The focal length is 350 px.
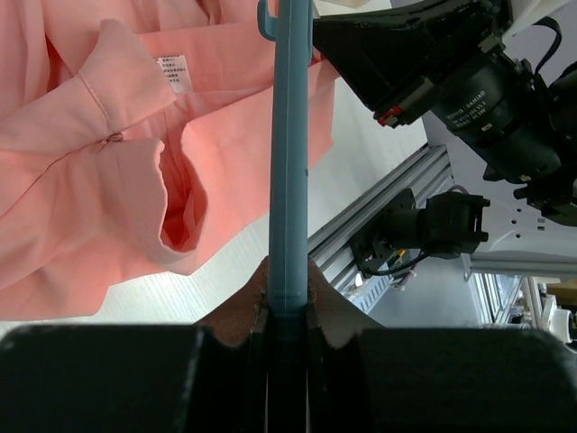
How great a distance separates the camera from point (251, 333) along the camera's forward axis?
0.069 m

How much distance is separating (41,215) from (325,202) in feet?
1.097

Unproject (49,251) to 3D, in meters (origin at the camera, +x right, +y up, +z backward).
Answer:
(-0.151, -0.023, -0.222)

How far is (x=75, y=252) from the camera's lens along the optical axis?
23.8 centimetres

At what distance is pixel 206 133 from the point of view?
0.293 metres

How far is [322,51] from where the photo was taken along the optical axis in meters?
0.268

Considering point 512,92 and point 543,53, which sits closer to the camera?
point 512,92

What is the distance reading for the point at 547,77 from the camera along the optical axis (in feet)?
1.987

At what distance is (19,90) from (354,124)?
418 millimetres

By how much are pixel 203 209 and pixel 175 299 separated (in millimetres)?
93

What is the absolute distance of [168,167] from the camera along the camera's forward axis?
0.301 meters

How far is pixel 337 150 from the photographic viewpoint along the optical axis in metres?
0.507

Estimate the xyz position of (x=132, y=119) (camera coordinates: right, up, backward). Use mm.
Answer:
(-92, 57, -208)

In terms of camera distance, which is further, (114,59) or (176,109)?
(176,109)

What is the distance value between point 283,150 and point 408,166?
2.057 feet

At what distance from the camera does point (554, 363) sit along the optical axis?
31 mm

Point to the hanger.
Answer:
(289,134)

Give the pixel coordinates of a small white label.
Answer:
(174, 75)

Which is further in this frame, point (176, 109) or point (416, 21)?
point (176, 109)
